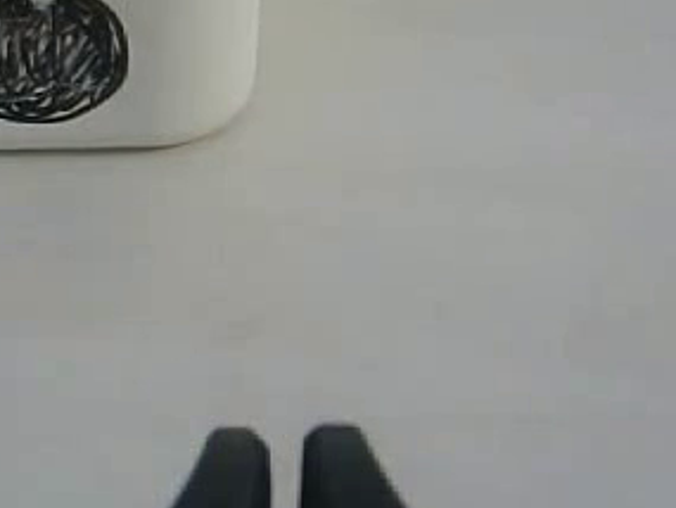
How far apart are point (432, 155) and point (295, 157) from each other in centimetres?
5.8

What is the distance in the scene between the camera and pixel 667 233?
17.90 inches

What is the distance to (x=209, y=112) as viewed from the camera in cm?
48.0

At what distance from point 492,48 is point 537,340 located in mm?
213

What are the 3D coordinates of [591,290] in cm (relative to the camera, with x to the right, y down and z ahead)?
(9.1, 1.3, 42.5)

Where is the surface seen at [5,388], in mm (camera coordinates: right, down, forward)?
(-106, 43, 373)

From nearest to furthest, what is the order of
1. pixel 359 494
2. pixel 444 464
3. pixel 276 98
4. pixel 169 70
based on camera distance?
pixel 359 494
pixel 444 464
pixel 169 70
pixel 276 98

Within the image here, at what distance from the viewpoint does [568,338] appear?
1.325ft

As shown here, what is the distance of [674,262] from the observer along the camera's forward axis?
440mm

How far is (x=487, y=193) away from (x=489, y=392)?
0.373ft

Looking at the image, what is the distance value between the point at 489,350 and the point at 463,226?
69mm

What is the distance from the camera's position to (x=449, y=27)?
0.59 meters

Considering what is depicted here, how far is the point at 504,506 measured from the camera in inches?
13.58

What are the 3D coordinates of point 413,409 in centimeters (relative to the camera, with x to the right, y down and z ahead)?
(2.4, 4.9, 37.4)

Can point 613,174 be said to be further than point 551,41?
No

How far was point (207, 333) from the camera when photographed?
0.40 m

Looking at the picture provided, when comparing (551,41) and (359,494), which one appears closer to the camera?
(359,494)

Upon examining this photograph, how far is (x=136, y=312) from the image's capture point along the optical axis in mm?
405

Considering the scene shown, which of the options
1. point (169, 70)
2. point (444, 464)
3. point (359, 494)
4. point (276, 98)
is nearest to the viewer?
point (359, 494)

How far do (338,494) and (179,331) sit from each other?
11.91 inches

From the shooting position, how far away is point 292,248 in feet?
1.43

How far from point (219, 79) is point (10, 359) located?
15.0 centimetres

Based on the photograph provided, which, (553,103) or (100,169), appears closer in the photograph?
(100,169)
